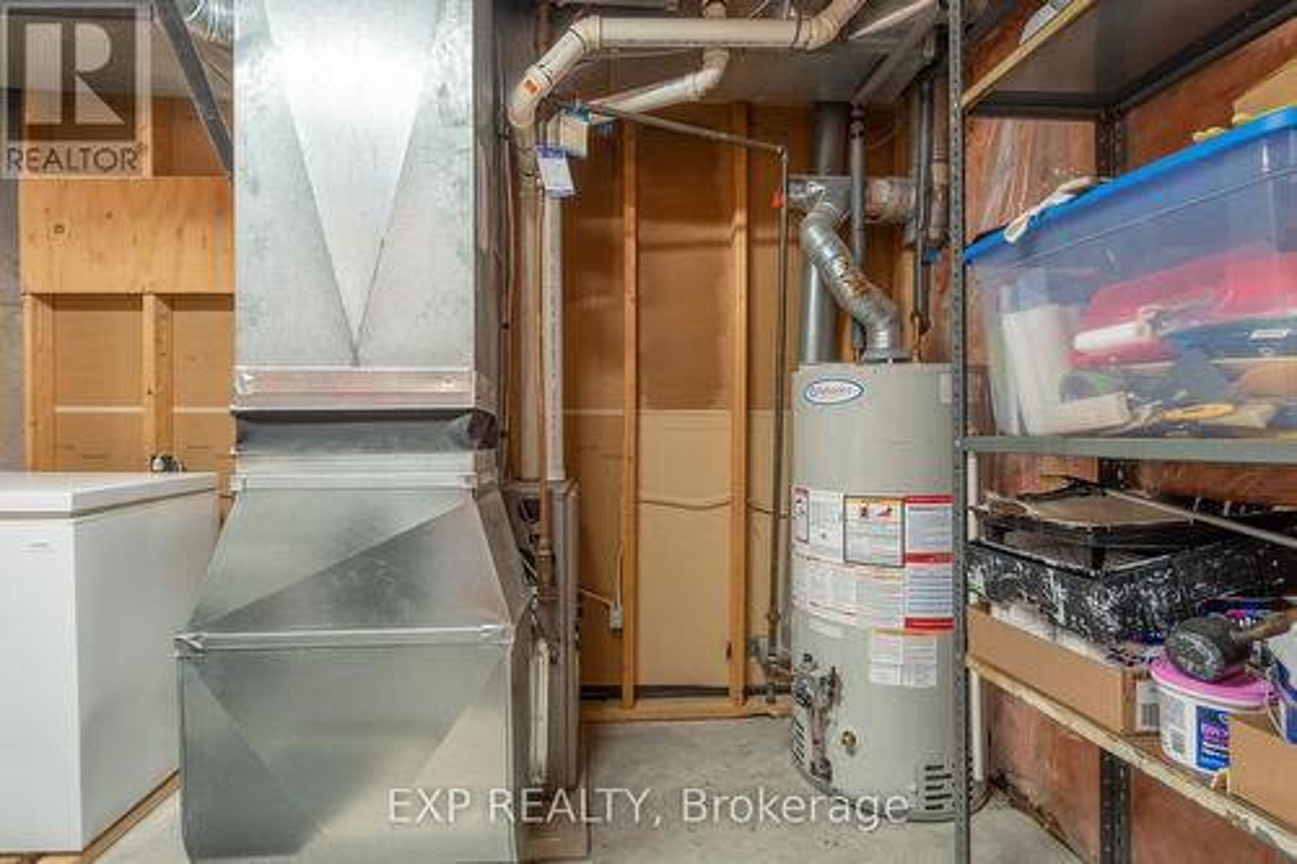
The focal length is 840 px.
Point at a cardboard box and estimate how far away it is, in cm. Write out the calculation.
Location: (1067, 675)
Opposite edges: (968, 629), (1155, 717)
Size in pixels = sqrt((1155 - 968)**2 + (717 - 629)**2) = 207 px
Real size ~ 38.0 cm
Distance = focal length * real size / size in pixels = 840 * 38.0 / 207 = 154.2 cm
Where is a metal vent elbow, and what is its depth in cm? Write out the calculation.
Location: (844, 265)
Opposite edges: (805, 180), (891, 359)
Size in pixels = sqrt((891 - 805)**2 + (359 - 180)**2) = 199 px
Real size ~ 58.6 cm
Distance = focal length * real size / size in pixels = 840 * 58.6 / 199 = 247.4 cm
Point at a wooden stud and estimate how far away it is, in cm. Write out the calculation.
Location: (740, 426)
Opposite edges: (735, 701), (740, 105)
Size in pixels = sqrt((740 - 735)**2 + (701 - 105)**2) = 596 px
Real size ~ 207.0 cm
Distance = focal length * real size / size in pixels = 840 * 207.0 / 596 = 291.7 cm
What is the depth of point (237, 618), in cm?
180.7
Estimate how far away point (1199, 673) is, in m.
1.368
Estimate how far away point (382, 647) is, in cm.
181.3
